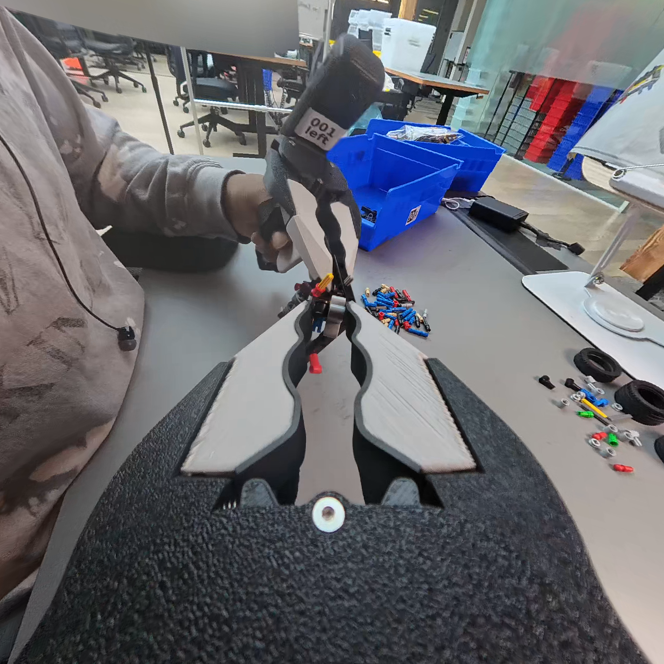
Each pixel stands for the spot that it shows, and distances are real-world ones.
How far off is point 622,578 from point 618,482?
7.8 cm

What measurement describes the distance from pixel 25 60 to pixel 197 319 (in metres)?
0.252

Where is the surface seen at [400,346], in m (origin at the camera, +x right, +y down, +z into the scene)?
(0.025, 0.005, 0.102)

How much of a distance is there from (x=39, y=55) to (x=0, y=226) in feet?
0.707

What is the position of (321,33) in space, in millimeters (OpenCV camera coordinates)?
(-69, -2015, 1914)

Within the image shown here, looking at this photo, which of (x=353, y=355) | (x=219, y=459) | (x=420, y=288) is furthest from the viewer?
(x=420, y=288)

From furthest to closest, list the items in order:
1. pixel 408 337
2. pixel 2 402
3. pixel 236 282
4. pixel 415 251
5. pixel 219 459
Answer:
pixel 415 251
pixel 236 282
pixel 408 337
pixel 2 402
pixel 219 459

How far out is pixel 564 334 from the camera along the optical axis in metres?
0.378

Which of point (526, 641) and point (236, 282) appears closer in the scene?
point (526, 641)

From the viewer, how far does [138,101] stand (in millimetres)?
3782

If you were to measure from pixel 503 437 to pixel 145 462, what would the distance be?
0.279 feet

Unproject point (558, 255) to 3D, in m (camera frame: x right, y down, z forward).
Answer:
(0.439, -0.148, 0.548)

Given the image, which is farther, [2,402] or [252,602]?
[2,402]

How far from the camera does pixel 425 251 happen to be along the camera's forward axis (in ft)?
1.616

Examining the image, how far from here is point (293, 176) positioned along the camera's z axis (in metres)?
0.237

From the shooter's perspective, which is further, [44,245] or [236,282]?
[236,282]

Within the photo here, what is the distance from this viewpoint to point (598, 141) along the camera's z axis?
379 mm

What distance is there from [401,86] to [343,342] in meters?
2.749

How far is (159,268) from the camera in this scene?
36.5cm

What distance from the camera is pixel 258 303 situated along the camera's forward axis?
0.347 m

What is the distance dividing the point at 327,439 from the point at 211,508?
19.3 centimetres

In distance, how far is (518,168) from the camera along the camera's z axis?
13.164 feet

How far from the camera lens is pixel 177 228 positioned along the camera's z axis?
1.109ft
